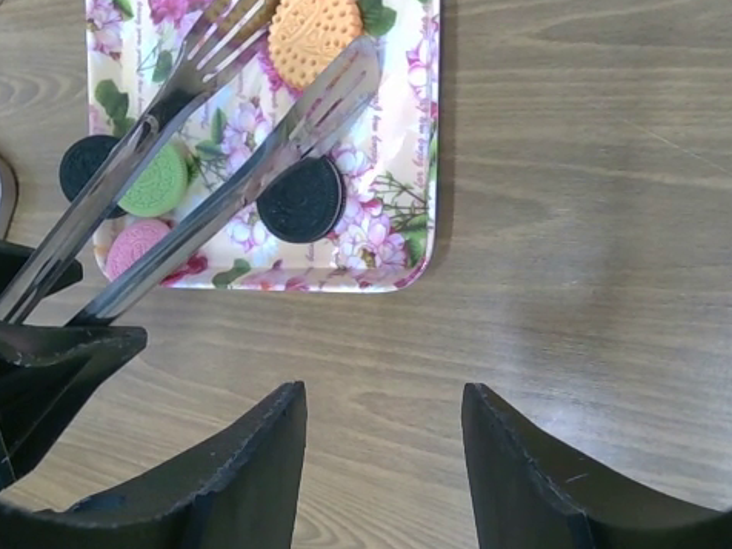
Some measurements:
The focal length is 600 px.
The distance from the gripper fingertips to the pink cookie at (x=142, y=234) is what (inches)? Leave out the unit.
9.4
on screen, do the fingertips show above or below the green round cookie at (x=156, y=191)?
below
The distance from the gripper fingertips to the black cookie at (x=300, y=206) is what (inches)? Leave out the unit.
6.2
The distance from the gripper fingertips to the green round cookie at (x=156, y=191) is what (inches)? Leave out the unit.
9.1
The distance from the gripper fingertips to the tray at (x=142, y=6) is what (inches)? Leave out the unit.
11.9
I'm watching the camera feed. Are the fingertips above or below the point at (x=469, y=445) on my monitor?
above
